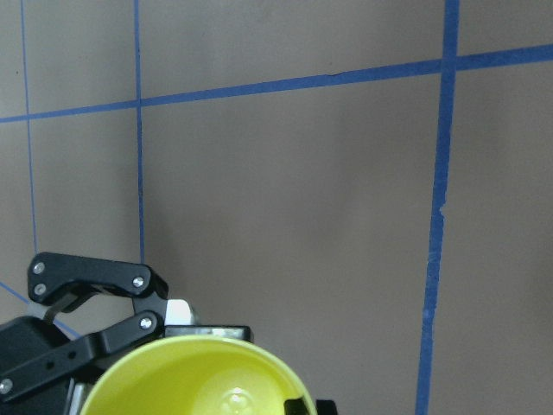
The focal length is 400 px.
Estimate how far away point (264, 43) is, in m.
0.389
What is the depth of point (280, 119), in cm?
38.6
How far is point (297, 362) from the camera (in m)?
0.398
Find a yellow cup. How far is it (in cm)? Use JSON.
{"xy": [185, 375], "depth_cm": 18.5}
